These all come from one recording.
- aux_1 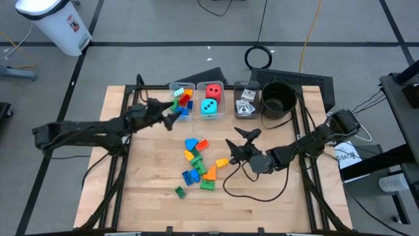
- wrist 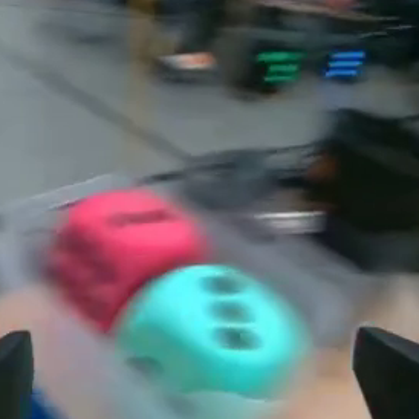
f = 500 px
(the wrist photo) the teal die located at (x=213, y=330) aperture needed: 8.8 cm
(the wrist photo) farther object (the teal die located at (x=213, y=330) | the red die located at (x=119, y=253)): the red die
